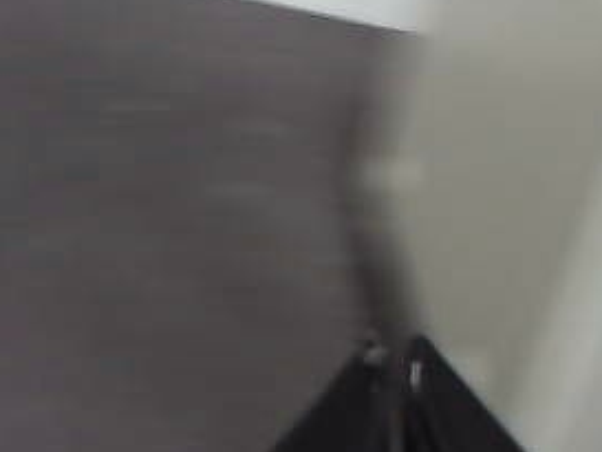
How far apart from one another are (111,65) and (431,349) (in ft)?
1.647

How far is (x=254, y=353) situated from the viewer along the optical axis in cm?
41.0

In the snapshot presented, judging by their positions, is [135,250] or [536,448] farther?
[135,250]

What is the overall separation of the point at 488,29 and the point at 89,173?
0.233 m

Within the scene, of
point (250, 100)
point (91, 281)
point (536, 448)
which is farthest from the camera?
point (250, 100)

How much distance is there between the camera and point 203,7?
2.308 feet

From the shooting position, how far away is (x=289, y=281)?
0.457m

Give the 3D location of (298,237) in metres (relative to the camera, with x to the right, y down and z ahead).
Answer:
(-0.001, 0.005, 0.489)

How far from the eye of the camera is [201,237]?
469 mm

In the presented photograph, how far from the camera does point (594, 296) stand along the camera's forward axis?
0.264 metres

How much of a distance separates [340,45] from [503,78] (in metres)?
0.405

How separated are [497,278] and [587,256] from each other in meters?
0.054

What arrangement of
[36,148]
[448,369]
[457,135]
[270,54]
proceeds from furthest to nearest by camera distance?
[270,54] > [36,148] > [457,135] > [448,369]

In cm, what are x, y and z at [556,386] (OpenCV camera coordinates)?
(7.2, 4.5, 28.2)

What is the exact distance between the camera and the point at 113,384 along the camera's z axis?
0.377 meters

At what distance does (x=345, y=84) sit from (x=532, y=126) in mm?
372

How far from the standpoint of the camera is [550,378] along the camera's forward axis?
0.280 meters

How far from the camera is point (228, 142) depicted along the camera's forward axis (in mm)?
551

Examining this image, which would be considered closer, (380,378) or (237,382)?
(380,378)

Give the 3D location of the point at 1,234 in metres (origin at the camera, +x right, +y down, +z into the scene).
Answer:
(-0.124, 0.003, 0.434)

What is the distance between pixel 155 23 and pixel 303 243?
9.58 inches

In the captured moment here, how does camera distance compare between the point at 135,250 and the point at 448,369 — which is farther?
the point at 135,250

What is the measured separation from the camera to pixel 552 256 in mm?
271
